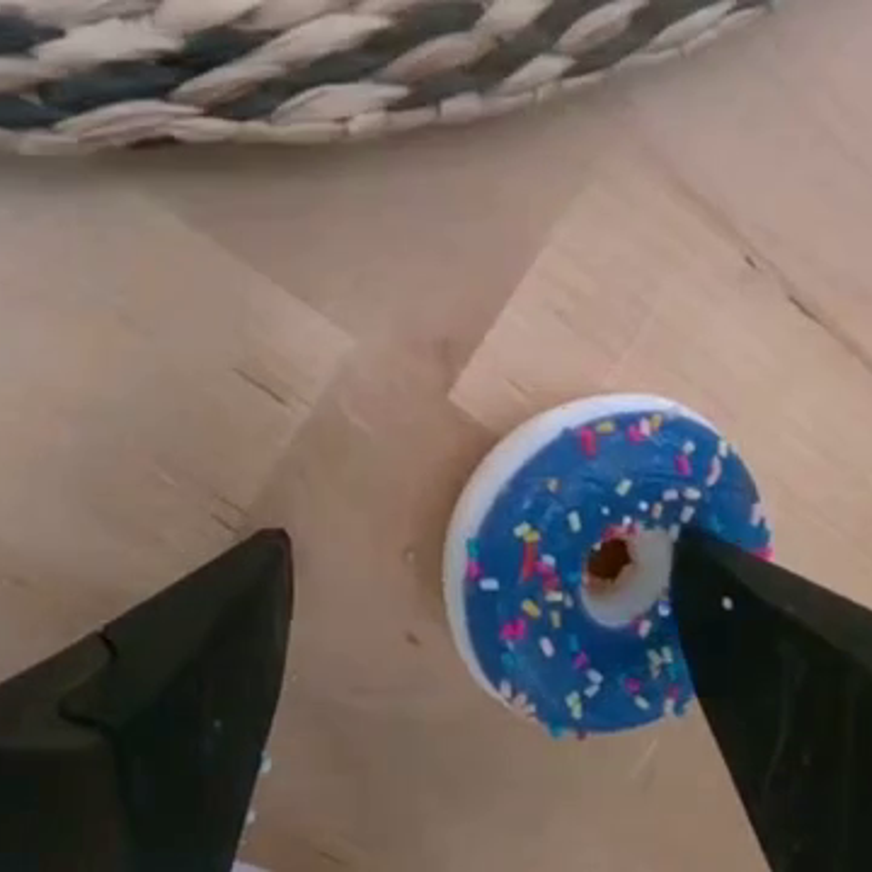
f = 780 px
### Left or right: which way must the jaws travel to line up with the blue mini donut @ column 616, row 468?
right

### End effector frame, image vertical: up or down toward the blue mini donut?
up

